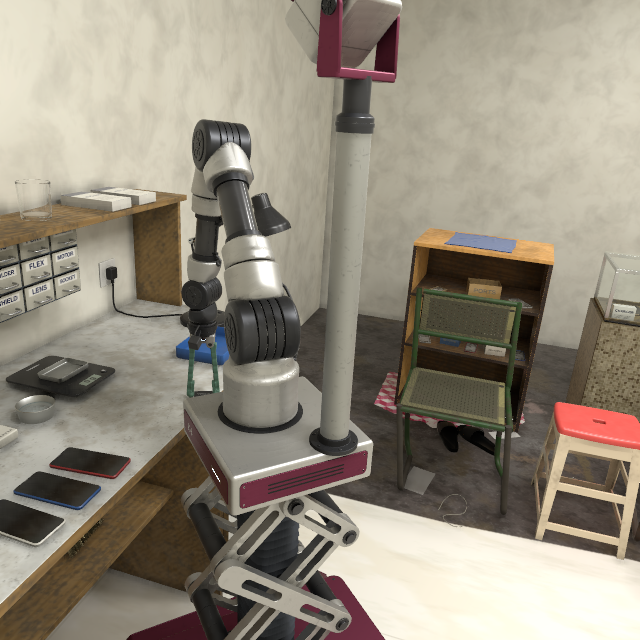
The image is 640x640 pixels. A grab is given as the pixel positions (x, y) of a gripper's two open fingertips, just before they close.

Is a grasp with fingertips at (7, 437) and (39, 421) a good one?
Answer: No

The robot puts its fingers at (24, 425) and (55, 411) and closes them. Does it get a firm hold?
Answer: Yes

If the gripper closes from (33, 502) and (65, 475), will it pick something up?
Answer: Yes

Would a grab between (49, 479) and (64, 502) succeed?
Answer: No

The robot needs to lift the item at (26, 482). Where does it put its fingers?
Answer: [[39, 504], [73, 477]]

